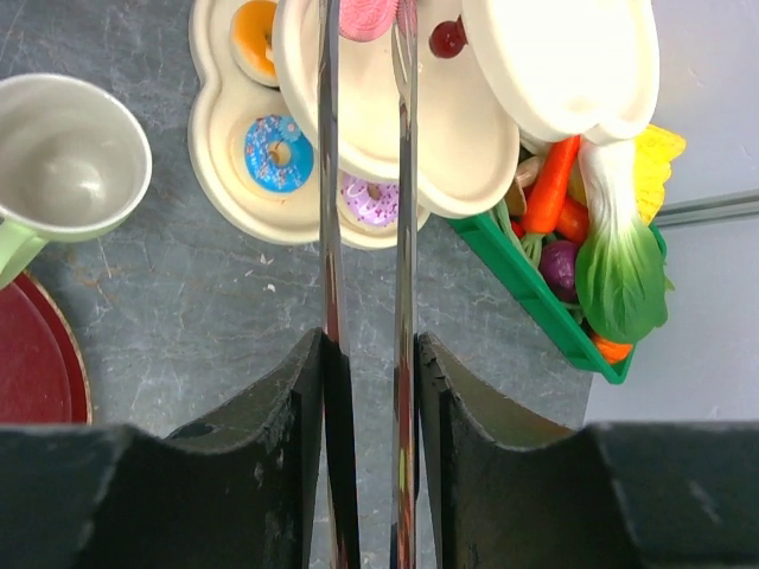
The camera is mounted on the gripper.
[request] From the tips of the fingers, how far forward along the approach axis is the green crate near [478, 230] (centimetres)? Tell me briefly.
[reply] 27.1 centimetres along the approach axis.
[request] From the wrist camera, does the cream stand near [230, 101] show up left or right of the gripper? Tell me briefly.
[reply] left
[request] Along the line the hand is pointing, how far ahead of the fingertips does the pink pastry near [364, 18] lie (centimetres)? Tell me briefly.
[reply] Approx. 16.1 centimetres.
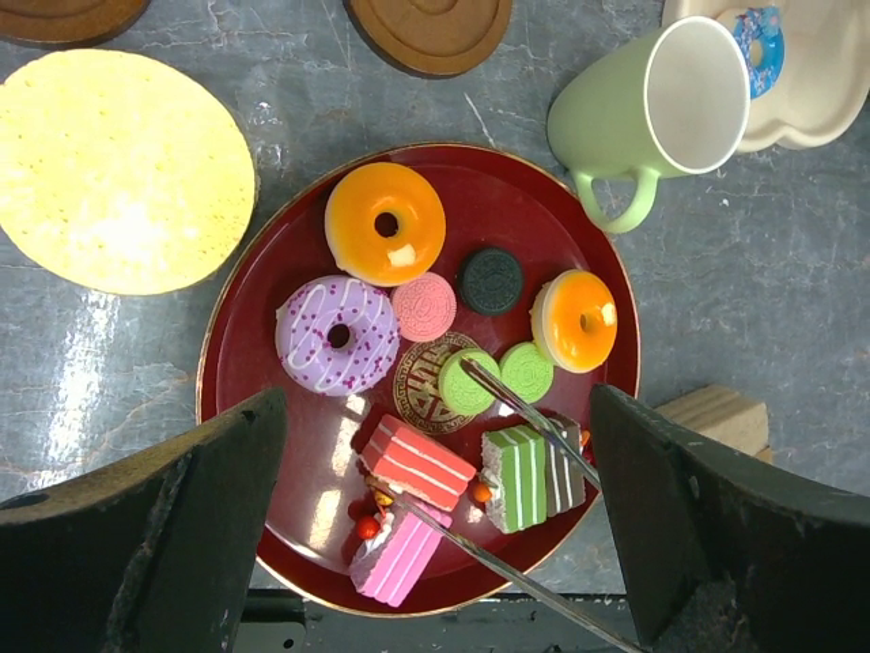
[request] From the tips of the fingers, how far forward along the approach axis is the purple donut near [336, 332] (centimetres)? Tell me briefly.
[reply] 11.6 centimetres along the approach axis.
[request] From the wrist camera, does the yellow disc show up left or right of the gripper? Tell me briefly.
[reply] left
[request] Along the line the hand is pointing, how far ahead of the fingertips does the red cake slice lie (centimetres)? Tell me briefly.
[reply] Approx. 6.6 centimetres.
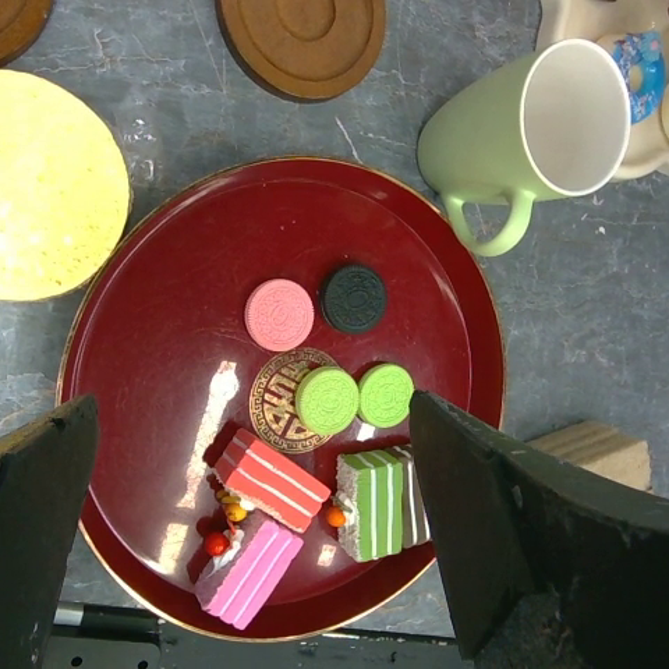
[request] From the tips of the fingers, how far forward along the approach axis is the pale yellow disc (centimetres)? Tell me briefly.
[reply] 13.5 centimetres along the approach axis.
[request] From the wrist camera, does the red tray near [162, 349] show up left or right of the gripper? Tell me briefly.
[reply] left
[request] Along the line the hand is pointing, how far ahead of the fingertips does the red tray lie (centimetres)? Tell me briefly.
[reply] Approx. 12.2 centimetres.
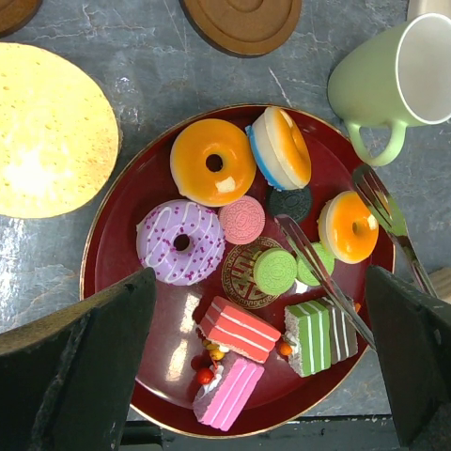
[request] From the tips of the fingers, how far forward along the approach axis is the yellow disc near [38, 129] (centimetres)? Tell me briefly.
[reply] 11.2 centimetres along the approach axis.
[request] From the wrist camera, does the pale-green mug show up left or right of the gripper? Tell me briefly.
[reply] right
[request] Along the line the hand is pointing, how far ahead of the fingertips does the purple donut near [179, 234] lie (centimetres)? Tell me briefly.
[reply] Approx. 9.9 centimetres.
